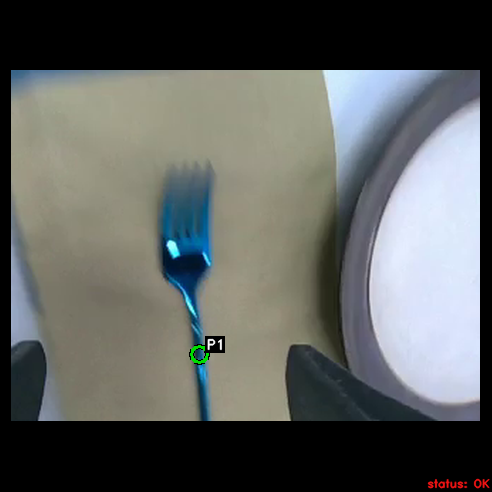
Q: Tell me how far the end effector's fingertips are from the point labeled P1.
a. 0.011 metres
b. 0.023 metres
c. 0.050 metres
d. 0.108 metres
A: d. 0.108 metres
